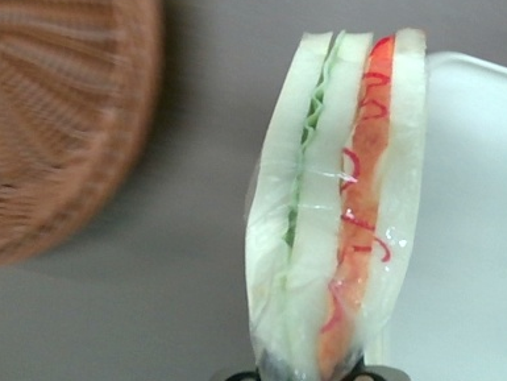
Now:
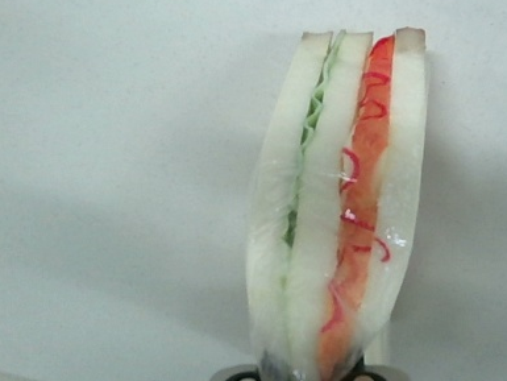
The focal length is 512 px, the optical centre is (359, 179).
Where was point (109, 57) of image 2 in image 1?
[476, 192]
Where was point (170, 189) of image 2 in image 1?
[501, 276]
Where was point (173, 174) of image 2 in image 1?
[505, 267]
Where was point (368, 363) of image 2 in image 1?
on the gripper
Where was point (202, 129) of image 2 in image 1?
out of view
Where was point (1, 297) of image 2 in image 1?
hidden
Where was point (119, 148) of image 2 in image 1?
[471, 250]
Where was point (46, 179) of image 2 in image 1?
[415, 268]
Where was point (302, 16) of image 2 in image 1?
out of view
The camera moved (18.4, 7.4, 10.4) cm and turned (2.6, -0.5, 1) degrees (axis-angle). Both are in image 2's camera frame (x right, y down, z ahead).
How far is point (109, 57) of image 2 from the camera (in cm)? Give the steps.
Match in image 1: (476, 192)
Lens distortion: small
Corrected for the turn = (476, 192) rotated by (-2.6, 0.5, -1) degrees = (481, 213)
Shift in x = 481 − 109 = 372 px
Pixels from centre = 481 − 359 = 122 px
Depth = (focal length × move right − pixels from centre × move ahead) / shift = (512 × 18.4 − 122 × 10.4) / 372 = (9420.8 − 1268.8) / 372 = 8152 / 372 = 21.9 cm
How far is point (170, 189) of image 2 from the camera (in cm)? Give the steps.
Match in image 1: (501, 276)
Lens distortion: small
Corrected for the turn = (501, 276) rotated by (-2.6, 0.5, -1) degrees = (509, 298)
Shift in x = 509 − 170 = 339 px
Pixels from centre = 509 − 359 = 150 px
Depth = (focal length × move right − pixels from centre × move ahead) / shift = (512 × 18.4 − 150 × 10.4) / 339 = (9420.8 − 1560) / 339 = 7860.8 / 339 = 23.2 cm
